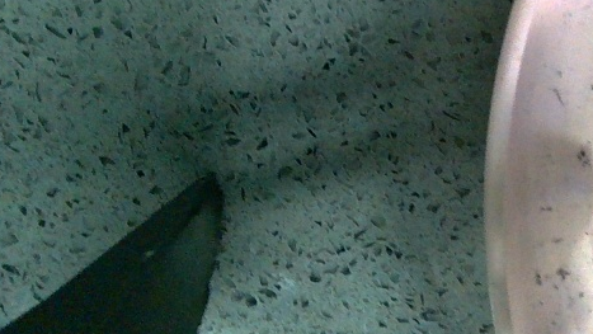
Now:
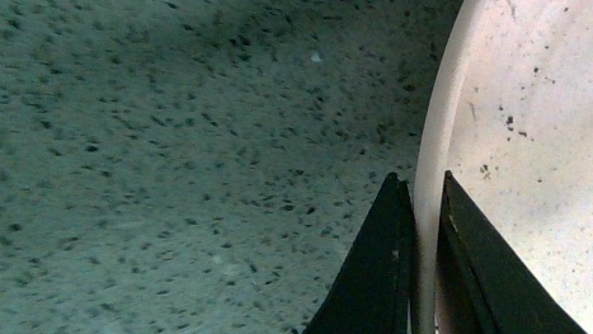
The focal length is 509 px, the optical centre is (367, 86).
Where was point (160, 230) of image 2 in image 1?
[69, 173]
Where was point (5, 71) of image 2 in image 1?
out of view
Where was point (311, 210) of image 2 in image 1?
[263, 144]
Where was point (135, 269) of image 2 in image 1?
[41, 224]
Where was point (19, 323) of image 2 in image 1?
out of view
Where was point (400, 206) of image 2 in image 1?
on the gripper
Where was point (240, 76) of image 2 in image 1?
out of view
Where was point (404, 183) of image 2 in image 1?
on the gripper
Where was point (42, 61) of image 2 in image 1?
out of view
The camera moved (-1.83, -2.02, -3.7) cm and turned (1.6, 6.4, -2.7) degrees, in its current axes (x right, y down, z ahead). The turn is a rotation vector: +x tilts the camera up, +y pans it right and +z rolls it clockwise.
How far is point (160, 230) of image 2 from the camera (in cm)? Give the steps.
In image 1: (69, 173)
Lens distortion: small
Corrected for the turn = (69, 173) rotated by (-1.6, -6.4, 2.7) degrees = (-19, 178)
Disparity in x = -19 - 160 = -179 px
Pixels from centre = -19 - 367 = -386 px
Depth = (focal length × move right - pixels from centre × move ahead) / disparity = (509 × (-1.83) - (-386) × (-3.7)) / (-179) = (-931.47 - 1428.2) / (-179) = -2359.67 / (-179) = 13.2 cm
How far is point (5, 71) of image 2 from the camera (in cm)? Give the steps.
In image 1: out of view, so can't triangulate
Depth ≈ 12.3 cm
